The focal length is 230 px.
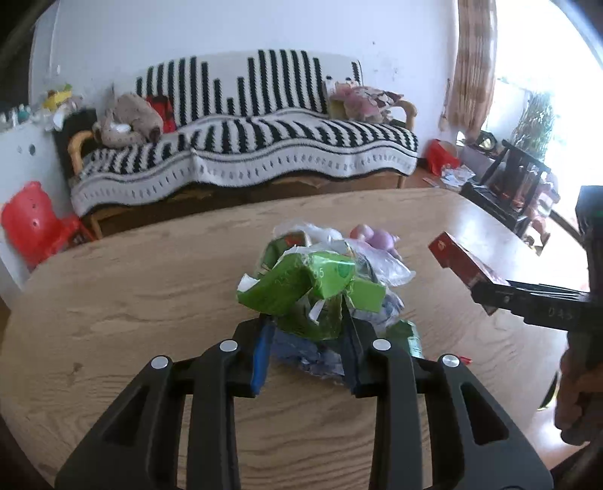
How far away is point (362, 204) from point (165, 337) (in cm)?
41.3

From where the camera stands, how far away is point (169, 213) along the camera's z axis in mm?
825

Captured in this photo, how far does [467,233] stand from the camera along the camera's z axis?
400 mm

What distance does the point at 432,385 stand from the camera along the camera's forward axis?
0.197 ft

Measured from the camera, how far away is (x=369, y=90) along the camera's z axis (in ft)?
3.422

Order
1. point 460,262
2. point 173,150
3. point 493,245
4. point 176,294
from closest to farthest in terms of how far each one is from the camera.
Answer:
point 460,262
point 176,294
point 493,245
point 173,150

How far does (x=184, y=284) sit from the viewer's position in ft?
0.909

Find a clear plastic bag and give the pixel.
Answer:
[384,264]

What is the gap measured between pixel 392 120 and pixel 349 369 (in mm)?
1378

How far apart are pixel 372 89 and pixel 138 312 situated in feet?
4.572

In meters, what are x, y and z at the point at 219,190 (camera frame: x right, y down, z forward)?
(-0.313, -0.202, 0.822)

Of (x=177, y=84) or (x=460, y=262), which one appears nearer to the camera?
(x=460, y=262)

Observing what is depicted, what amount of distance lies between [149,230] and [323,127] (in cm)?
81.4

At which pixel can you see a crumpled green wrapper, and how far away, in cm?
(302,287), 9.1 cm

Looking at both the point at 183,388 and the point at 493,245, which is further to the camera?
the point at 493,245

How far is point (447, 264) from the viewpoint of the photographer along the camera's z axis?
0.580 feet

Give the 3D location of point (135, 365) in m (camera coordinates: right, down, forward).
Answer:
(-0.183, 0.133, 0.178)

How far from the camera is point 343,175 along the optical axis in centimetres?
95.9

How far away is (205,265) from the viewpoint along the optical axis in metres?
0.306

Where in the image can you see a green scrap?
[409,336]

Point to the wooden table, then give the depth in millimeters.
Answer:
(124, 302), 240 millimeters

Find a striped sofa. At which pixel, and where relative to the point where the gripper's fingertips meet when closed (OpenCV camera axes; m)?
[245,151], offset (-0.211, -0.378, 0.662)
